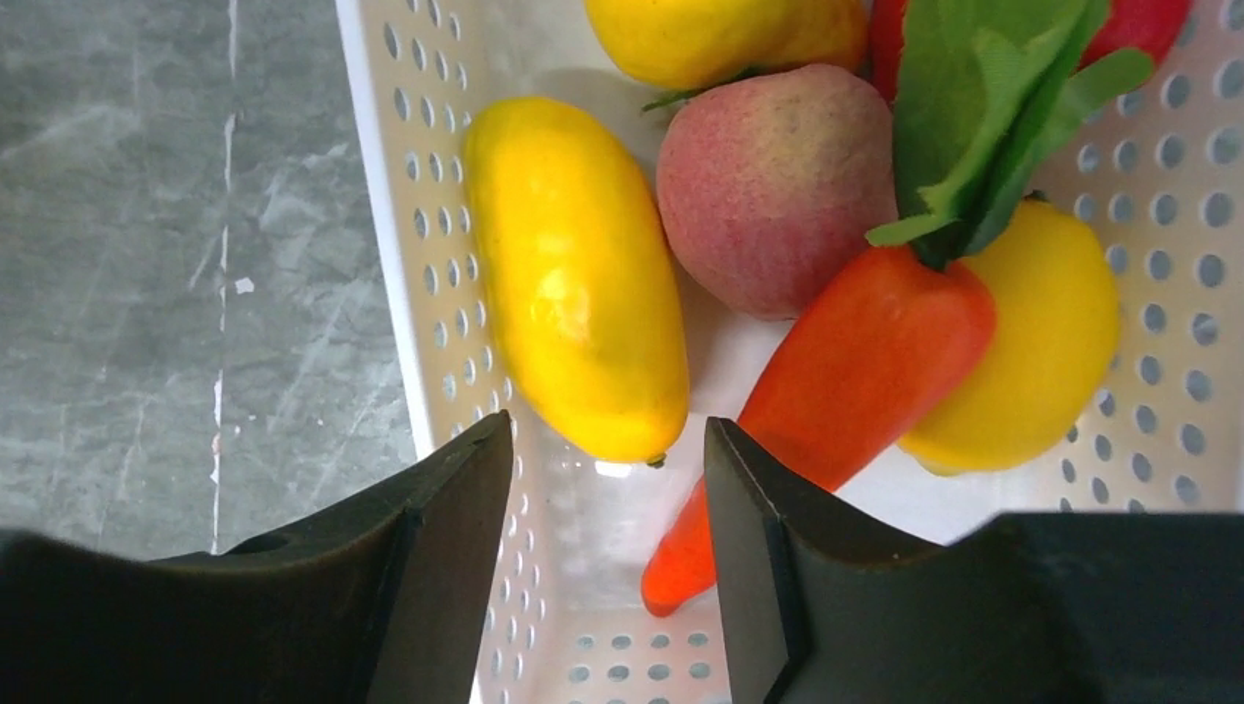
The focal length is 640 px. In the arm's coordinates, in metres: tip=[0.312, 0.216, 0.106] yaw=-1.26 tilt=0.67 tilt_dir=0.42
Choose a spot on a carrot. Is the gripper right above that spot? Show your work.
Carrot: at (883, 345)
Going straight down, the gripper lands at: (627, 382)
Offset right in the picture: about 0.065 m
Offset up in the picture: about 0.019 m
Picture right, in the arm's axes = (cos(yaw), sin(yaw)) = (cos(-1.26), sin(-1.26)) = (0.306, -0.952)
Picture up, in the arm's axes = (-sin(yaw), cos(yaw)) = (0.952, 0.306)
Move = offset right * picture right + offset up * picture up = 0.065 * (0.306, -0.952) + 0.019 * (0.952, 0.306) = (0.038, -0.056) m
New position = tip + move = (0.312, 0.216) + (0.038, -0.056) = (0.350, 0.160) m
Distance to move = sqrt(0.038^2 + (-0.056)^2) = 0.068 m
Lined up (within 0.02 m)? 0.068 >= 0.02, so no
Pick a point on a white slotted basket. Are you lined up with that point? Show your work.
White slotted basket: at (442, 55)
Going straight down, the gripper lands at: (627, 382)
Offset right in the picture: about -0.054 m
Offset up in the picture: about 0.095 m
Picture right, in the arm's axes = (cos(yaw), sin(yaw)) = (cos(-1.26), sin(-1.26)) = (0.306, -0.952)
Picture up, in the arm's axes = (-sin(yaw), cos(yaw)) = (0.952, 0.306)
Move = offset right * picture right + offset up * picture up = -0.054 * (0.306, -0.952) + 0.095 * (0.952, 0.306) = (0.074, 0.080) m
New position = tip + move = (0.312, 0.216) + (0.074, 0.080) = (0.386, 0.296) m
Distance to move = sqrt(0.074^2 + 0.080^2) = 0.109 m
Lined up (within 0.02 m)? 0.109 >= 0.02, so no
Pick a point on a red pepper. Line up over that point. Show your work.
Red pepper: at (1146, 33)
Going straight down, the gripper lands at: (627, 382)
Offset right in the picture: about 0.125 m
Offset up in the picture: about 0.091 m
Picture right, in the arm's axes = (cos(yaw), sin(yaw)) = (cos(-1.26), sin(-1.26)) = (0.306, -0.952)
Picture up, in the arm's axes = (-sin(yaw), cos(yaw)) = (0.952, 0.306)
Move = offset right * picture right + offset up * picture up = 0.125 * (0.306, -0.952) + 0.091 * (0.952, 0.306) = (0.125, -0.091) m
New position = tip + move = (0.312, 0.216) + (0.125, -0.091) = (0.437, 0.125) m
Distance to move = sqrt(0.125^2 + (-0.091)^2) = 0.155 m
Already lined up (within 0.02 m)? 0.155 >= 0.02, so no
